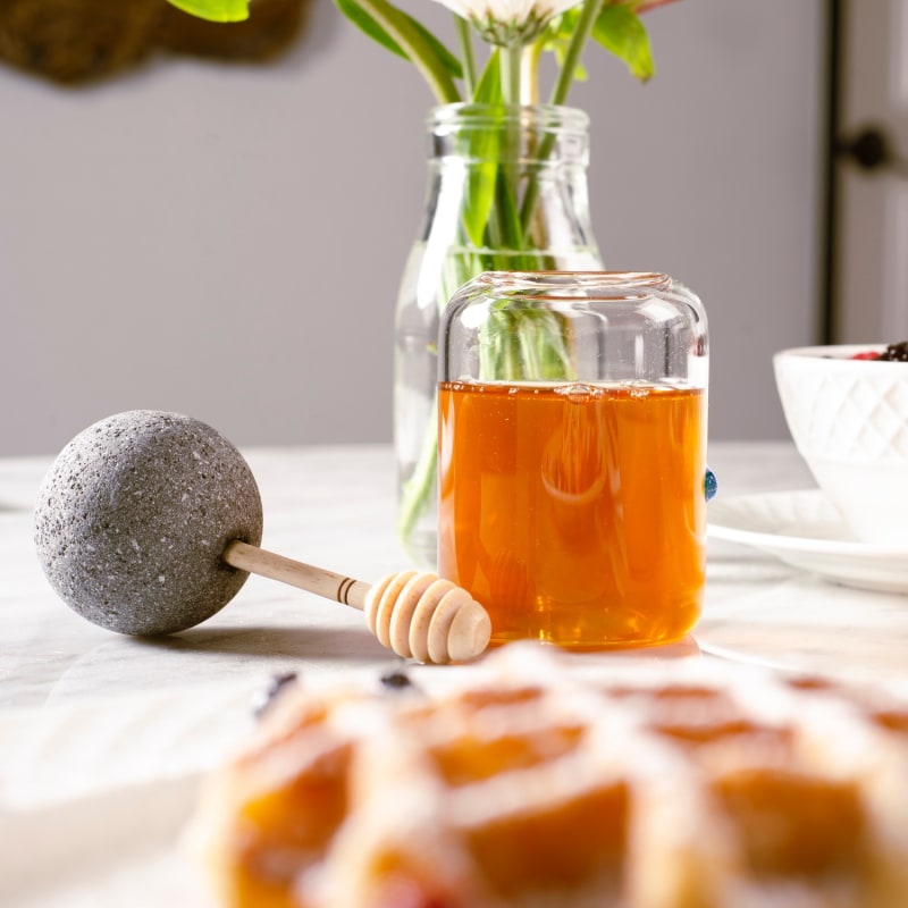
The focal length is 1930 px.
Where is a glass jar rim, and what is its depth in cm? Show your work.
Position in the image: (573, 283)
Endpoints: (473, 283), (671, 283)
Apparent size = 671 - 473 = 198 px
Real size: about 6.2 cm
Depth = focal length * real size / apparent size = 1930 * 6.2 / 198 = 60.4 cm
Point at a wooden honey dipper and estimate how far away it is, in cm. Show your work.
Position in the image: (202, 543)
Endpoints: (42, 485), (488, 638)
Apparent size = sqrt((488 - 42)^2 + (638 - 485)^2) = 472 px
Real size: about 14.5 cm
Depth = focal length * real size / apparent size = 1930 * 14.5 / 472 = 59.3 cm
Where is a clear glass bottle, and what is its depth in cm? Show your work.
Position in the image: (469, 237)
Endpoints: (404, 547), (530, 108)
Apparent size = sqrt((530 - 404)^2 + (547 - 108)^2) = 457 px
Real size: about 16.6 cm
Depth = focal length * real size / apparent size = 1930 * 16.6 / 457 = 70.1 cm
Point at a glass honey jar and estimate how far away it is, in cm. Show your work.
Position in the image: (574, 455)
Endpoints: (561, 271), (588, 646)
Apparent size = sqrt((588 - 561)^2 + (646 - 271)^2) = 376 px
Real size: about 11.6 cm
Depth = focal length * real size / apparent size = 1930 * 11.6 / 376 = 59.5 cm
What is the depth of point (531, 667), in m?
0.458
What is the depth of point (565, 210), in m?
0.707
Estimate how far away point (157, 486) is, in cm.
58.7
